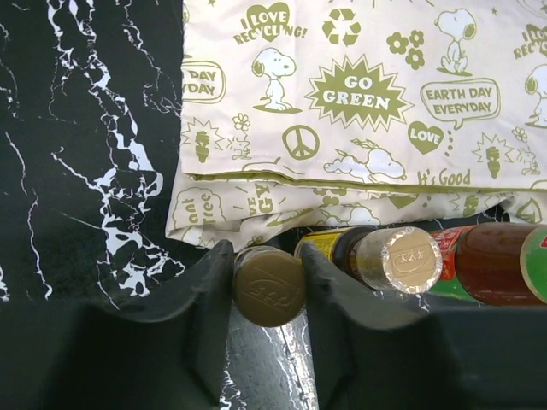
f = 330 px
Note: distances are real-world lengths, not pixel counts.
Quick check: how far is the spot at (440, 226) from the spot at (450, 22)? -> about 173 mm
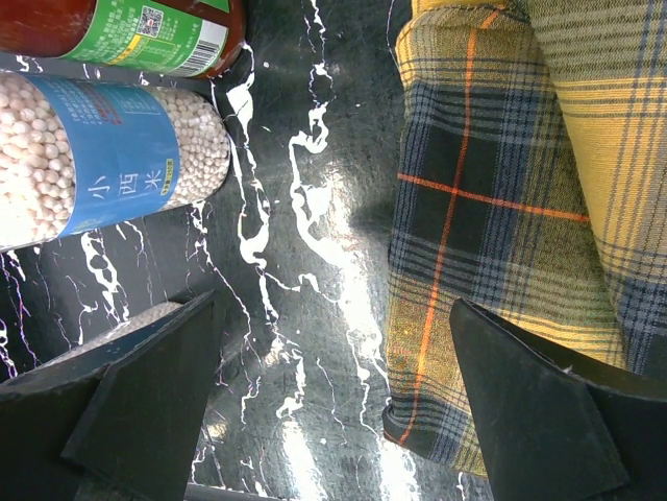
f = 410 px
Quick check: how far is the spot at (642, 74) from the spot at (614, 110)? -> about 10 mm
